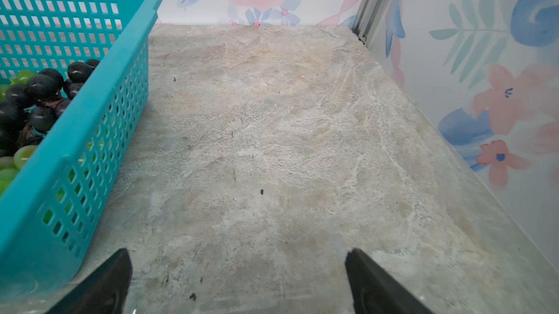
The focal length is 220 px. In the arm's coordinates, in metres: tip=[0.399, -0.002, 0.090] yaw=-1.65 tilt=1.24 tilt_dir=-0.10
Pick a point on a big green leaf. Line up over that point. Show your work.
Big green leaf: pixel (480, 47)
Spot straight below the gripper: (244, 299)
Gap right in the picture ≈ 0.269 m
Gap up in the picture ≈ 0.218 m
Picture right, in the arm's axes = (cos(yaw), sin(yaw)) = (cos(-1.65), sin(-1.65)) = (-0.079, -0.997)
Picture up, in the arm's axes = (-sin(yaw), cos(yaw)) = (0.997, -0.079)
Move = gap right × picture right + gap up × picture up = 0.269 × (-0.079, -0.997) + 0.218 × (0.997, -0.079) = (0.196, -0.285) m
Goal = tip + move = (0.399, -0.002) + (0.196, -0.285) = (0.595, -0.287) m
Length of the move = √(0.196² + (-0.285)²) = 0.346 m
Already lined up (within 0.02 m)? 0.346 ≥ 0.02, so no
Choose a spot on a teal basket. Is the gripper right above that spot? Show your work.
Teal basket: pixel (16, 24)
Spot straight below the gripper: (244, 299)
Gap right in the picture ≈ -0.250 m
Gap up in the picture ≈ 0.214 m
Picture right, in the arm's axes = (cos(yaw), sin(yaw)) = (cos(-1.65), sin(-1.65)) = (-0.079, -0.997)
Picture up, in the arm's axes = (-sin(yaw), cos(yaw)) = (0.997, -0.079)
Move = gap right × picture right + gap up × picture up = -0.250 × (-0.079, -0.997) + 0.214 × (0.997, -0.079) = (0.233, 0.232) m
Goal = tip + move = (0.399, -0.002) + (0.233, 0.232) = (0.632, 0.230) m
Length of the move = √(0.233² + 0.232²) = 0.329 m
Lined up (within 0.02 m)? 0.329 ≥ 0.02, so no
